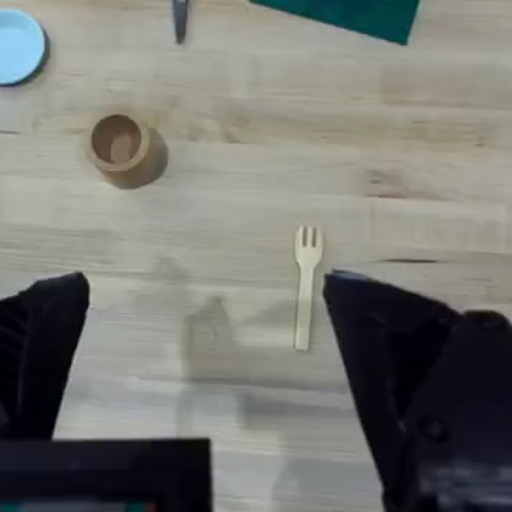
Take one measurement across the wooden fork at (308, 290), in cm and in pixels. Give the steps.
True size ≈ 11.2 cm
Edge pixels: (308, 226), (308, 349)
Size in the image = 349 - 226 = 123 px
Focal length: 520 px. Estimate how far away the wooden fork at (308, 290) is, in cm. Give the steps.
Distance = focal length × true size / size in the image = 520 × 11.2 / 123 = 47.3 cm
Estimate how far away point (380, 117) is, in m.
0.50
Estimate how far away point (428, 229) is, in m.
0.48
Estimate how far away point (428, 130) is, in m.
0.49
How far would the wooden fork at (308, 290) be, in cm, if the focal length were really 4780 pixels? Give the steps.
Distance = focal length × true size / size in the image = 4780 × 11.2 / 123 = 435.3 cm
